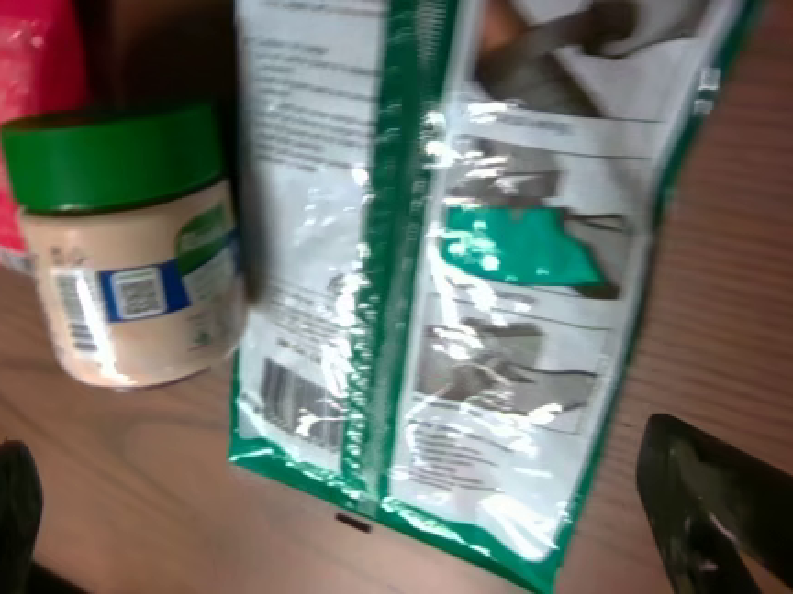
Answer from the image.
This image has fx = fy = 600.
### Keeping the gripper fixed, does the jar need to slide rightward to come in line with it? Answer yes or no.
Yes.

### Would a 4 cm forward shift leave the gripper's fingertips beyond the jar? Answer yes or no.
No.

### Should the gripper move down or up in the image to line up with the jar?
up

